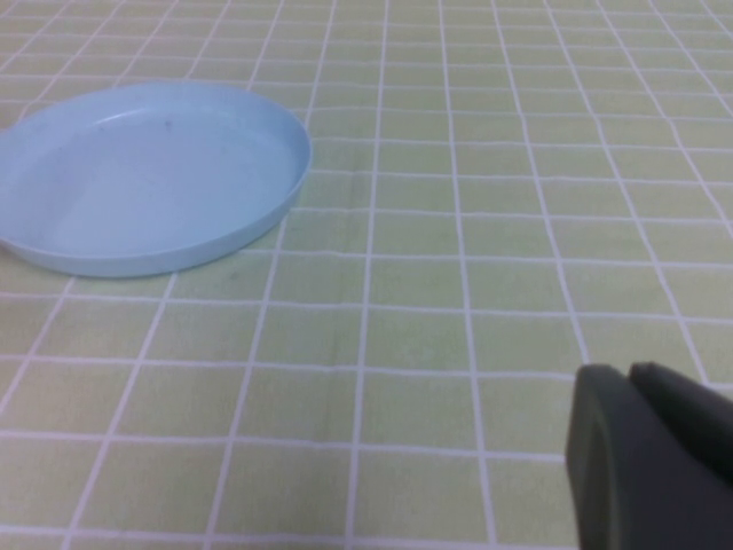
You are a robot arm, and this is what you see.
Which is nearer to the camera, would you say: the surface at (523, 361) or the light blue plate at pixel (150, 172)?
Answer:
The surface at (523, 361) is the nearer one.
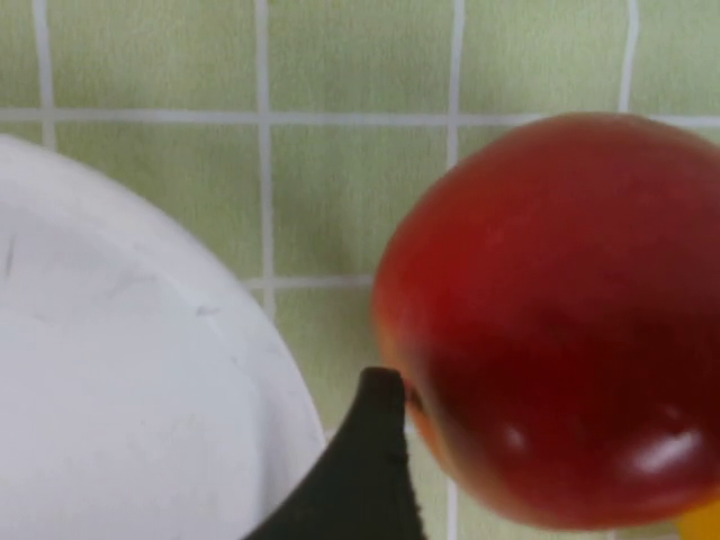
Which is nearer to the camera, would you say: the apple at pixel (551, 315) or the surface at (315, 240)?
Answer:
The apple at pixel (551, 315) is the nearer one.
